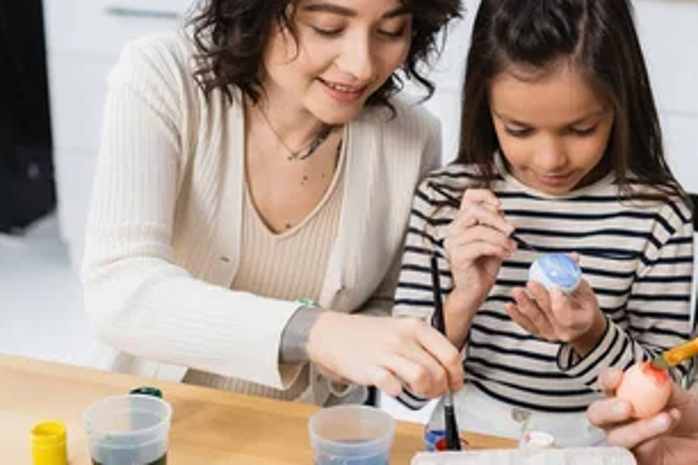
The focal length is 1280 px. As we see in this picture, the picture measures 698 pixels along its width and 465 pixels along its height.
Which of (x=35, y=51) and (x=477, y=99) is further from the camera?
(x=35, y=51)

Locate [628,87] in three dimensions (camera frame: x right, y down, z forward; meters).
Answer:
(0.36, -0.19, 1.65)

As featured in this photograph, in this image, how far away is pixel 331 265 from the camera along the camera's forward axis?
72.9 inches

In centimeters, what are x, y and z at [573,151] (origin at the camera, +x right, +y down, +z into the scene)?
(29, -11, 166)

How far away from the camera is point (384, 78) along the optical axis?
180 cm

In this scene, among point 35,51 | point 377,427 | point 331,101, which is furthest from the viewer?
point 35,51

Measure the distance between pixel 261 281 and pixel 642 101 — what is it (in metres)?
0.61

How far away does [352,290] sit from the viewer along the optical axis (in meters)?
1.87

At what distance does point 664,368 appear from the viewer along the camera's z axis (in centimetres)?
140

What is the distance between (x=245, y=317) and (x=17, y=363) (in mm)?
315

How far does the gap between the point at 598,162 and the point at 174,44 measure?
619mm

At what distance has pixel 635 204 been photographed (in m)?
1.75

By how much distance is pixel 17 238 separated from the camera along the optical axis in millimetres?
4354

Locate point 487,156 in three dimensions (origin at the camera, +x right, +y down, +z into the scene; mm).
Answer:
(195, -108, 1808)

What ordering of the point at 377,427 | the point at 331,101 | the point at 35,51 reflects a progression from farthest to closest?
the point at 35,51
the point at 331,101
the point at 377,427

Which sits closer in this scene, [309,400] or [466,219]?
[466,219]

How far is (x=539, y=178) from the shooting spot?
1.74 metres

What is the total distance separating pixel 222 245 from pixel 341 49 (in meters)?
0.35

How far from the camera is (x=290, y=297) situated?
75.2 inches

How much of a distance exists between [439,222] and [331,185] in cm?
18

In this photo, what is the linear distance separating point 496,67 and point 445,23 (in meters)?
0.15

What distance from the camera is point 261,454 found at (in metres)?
1.44

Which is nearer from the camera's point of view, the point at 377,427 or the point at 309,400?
the point at 377,427
